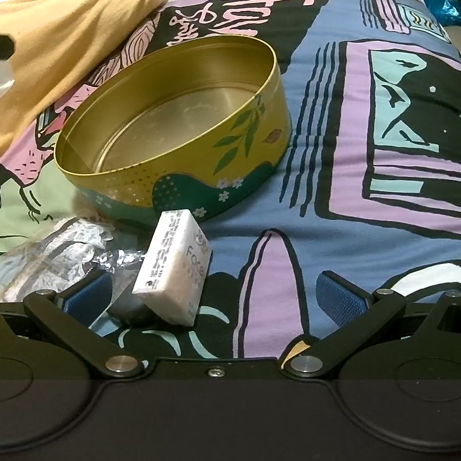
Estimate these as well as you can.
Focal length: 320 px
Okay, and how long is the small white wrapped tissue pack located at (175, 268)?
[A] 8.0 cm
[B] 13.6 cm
A
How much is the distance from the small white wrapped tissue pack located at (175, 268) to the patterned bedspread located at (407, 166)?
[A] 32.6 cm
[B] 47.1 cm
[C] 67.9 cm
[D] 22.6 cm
D
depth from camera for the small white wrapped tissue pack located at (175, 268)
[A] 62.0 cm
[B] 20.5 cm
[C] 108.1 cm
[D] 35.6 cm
B
